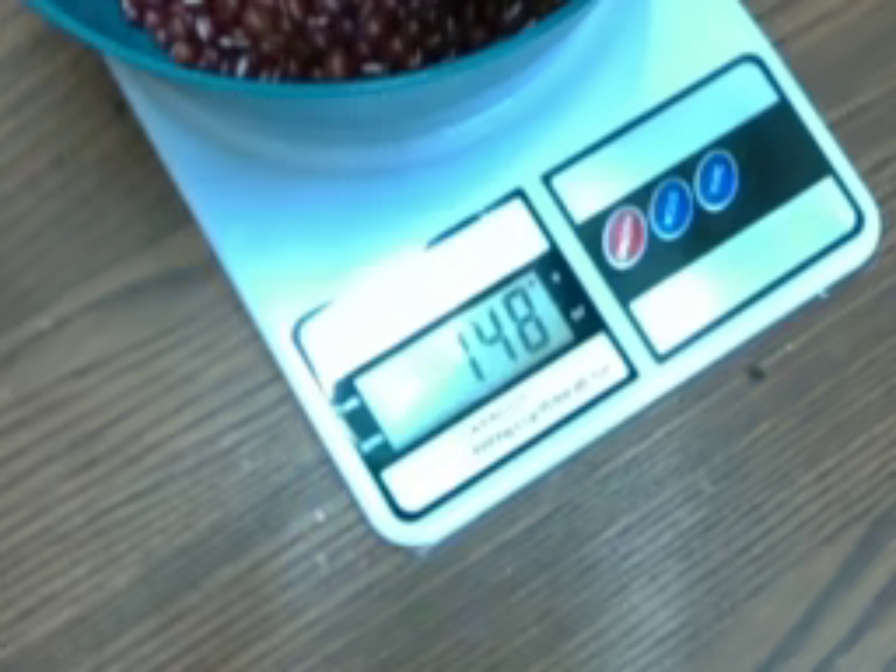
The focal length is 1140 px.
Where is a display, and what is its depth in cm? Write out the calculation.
Location: (491, 344)
Endpoints: (372, 416), (554, 304)
Size in the image = √((554 - 372)² + (416 - 304)²) = 214 px
Real size ≈ 5.2 cm
Depth = focal length × real size / size in the image = 1140 × 5.2 / 214 = 27.7 cm
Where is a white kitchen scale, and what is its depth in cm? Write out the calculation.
Location: (498, 271)
Endpoints: (254, 316), (756, 30)
Size in the image = √((756 - 254)² + (316 - 30)²) = 578 px
Real size ≈ 15.1 cm
Depth = focal length × real size / size in the image = 1140 × 15.1 / 578 = 29.8 cm
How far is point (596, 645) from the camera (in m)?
0.28
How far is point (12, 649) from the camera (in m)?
0.27
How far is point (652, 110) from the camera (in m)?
0.30
